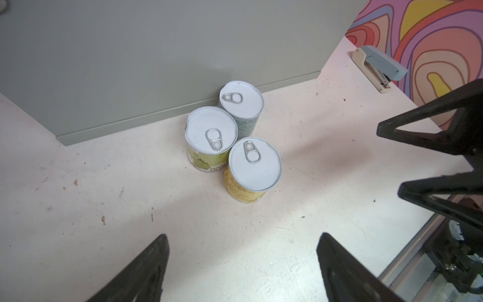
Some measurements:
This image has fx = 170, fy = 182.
What's the range from the camera to the green-label can located at <210, 131>? 23.7cm.
depth from camera for the yellow-label can located at <252, 173> 22.2cm.
Would the green-label can located at <210, 131> make it through a 4cm-wide passage? True or false? False.
Measure the straight-line distance from the green-label can located at <210, 131> to the yellow-label can located at <252, 173>. 8.0cm.
